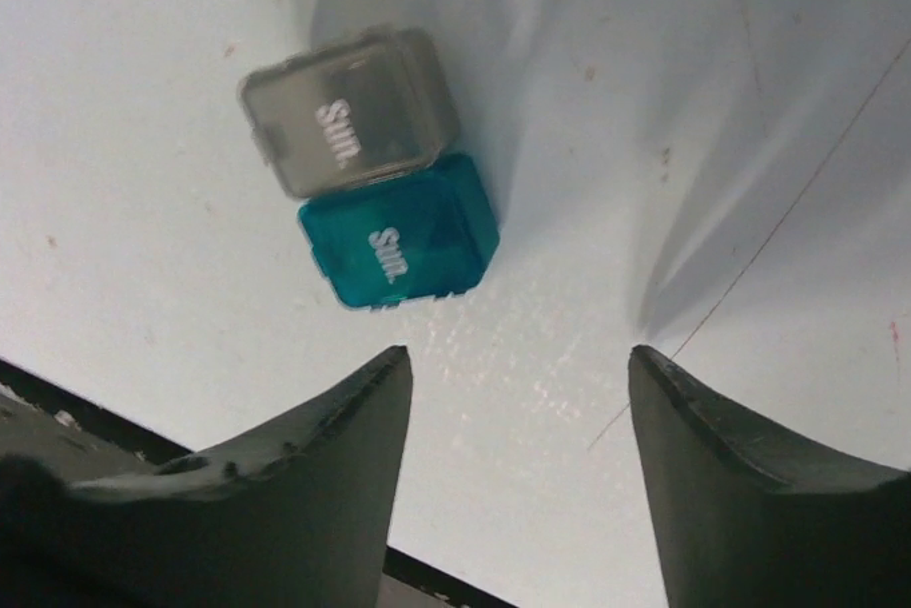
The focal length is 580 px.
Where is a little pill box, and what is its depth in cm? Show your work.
Pixel: (349, 107)
Edge pixels: (327, 46), (416, 296)
Apparent size = sqrt((416 - 327)**2 + (296 - 46)**2) = 265 px
Actual size ~ 5.5 cm
Distance from the camera = focal length * actual size / apparent size = 580 * 5.5 / 265 = 12.0 cm
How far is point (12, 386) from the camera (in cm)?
22.4
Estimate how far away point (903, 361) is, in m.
0.142
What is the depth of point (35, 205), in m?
0.176
